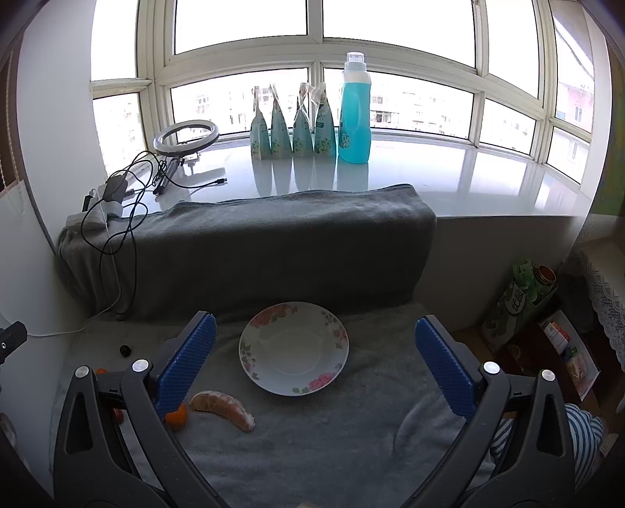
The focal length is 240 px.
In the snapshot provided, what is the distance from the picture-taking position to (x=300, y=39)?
702 millimetres

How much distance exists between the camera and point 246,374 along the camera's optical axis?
1.135ft

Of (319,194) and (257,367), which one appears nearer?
(257,367)

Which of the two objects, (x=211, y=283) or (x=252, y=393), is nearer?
(x=252, y=393)

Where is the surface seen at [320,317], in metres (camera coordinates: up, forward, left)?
(-0.126, 0.416, -0.013)

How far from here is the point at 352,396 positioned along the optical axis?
31.5 cm

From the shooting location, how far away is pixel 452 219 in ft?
1.275

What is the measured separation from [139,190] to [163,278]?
0.319 metres

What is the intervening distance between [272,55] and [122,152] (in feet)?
2.322

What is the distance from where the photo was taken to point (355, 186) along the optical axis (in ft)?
1.618

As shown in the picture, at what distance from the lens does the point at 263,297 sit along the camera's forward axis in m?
0.431

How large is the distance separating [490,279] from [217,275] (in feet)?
2.169

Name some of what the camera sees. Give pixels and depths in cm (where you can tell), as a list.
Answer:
- empty floral plate (294, 348): 38.6 cm
- blue bottle (354, 113): 53.8 cm
- ring light (186, 139)

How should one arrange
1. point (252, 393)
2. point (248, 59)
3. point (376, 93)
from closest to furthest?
point (252, 393) → point (248, 59) → point (376, 93)

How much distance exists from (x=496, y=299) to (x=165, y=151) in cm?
116.5

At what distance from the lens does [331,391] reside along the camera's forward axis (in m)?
0.323

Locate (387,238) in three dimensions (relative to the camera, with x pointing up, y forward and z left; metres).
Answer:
(0.012, 0.381, -0.121)

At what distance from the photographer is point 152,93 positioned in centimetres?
71.2
